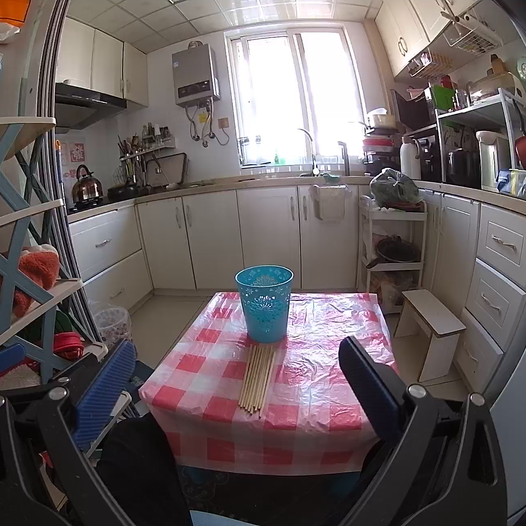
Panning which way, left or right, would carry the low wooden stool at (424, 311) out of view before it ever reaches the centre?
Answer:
left
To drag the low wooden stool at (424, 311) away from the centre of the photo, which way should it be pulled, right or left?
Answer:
right
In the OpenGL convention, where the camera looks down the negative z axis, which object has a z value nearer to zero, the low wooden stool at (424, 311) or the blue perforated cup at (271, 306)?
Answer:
the blue perforated cup
